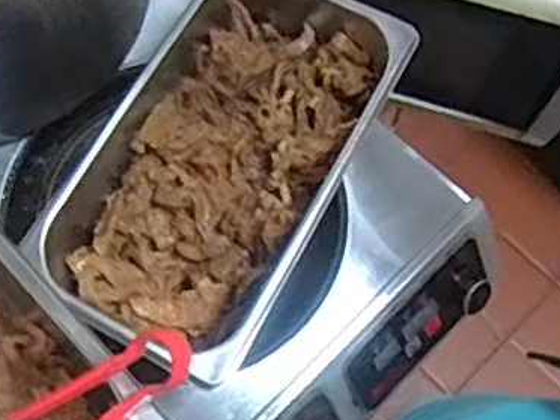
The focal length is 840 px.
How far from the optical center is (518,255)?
5.189 feet

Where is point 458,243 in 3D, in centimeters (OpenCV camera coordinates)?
(14.2, 2.6, 69.0)

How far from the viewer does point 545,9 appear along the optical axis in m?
0.69

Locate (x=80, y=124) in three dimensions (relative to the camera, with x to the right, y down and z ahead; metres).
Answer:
(-0.177, -0.076, 0.737)

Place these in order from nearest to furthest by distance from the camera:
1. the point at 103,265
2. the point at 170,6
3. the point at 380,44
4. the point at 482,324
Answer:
the point at 103,265, the point at 380,44, the point at 170,6, the point at 482,324

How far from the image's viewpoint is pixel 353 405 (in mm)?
683

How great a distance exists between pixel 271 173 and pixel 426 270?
0.15 m

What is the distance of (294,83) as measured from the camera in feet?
2.20

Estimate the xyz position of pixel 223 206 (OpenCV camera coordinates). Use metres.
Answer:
(-0.043, -0.002, 0.642)

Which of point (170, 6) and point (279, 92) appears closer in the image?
point (279, 92)

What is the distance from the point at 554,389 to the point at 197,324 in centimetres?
103.6

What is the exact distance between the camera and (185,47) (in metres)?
0.69

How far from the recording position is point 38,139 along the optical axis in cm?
72.7

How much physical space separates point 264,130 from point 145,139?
9.3 cm

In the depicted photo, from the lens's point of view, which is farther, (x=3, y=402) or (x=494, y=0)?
(x=494, y=0)

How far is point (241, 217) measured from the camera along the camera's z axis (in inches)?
25.50

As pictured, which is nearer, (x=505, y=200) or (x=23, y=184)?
(x=23, y=184)

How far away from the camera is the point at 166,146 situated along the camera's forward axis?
646 millimetres

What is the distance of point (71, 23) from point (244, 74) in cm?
14.2

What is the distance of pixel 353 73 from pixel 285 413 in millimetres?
271

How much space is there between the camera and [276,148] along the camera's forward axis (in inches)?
25.30

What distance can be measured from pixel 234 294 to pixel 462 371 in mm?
968

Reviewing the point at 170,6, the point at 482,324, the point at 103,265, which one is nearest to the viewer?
the point at 103,265
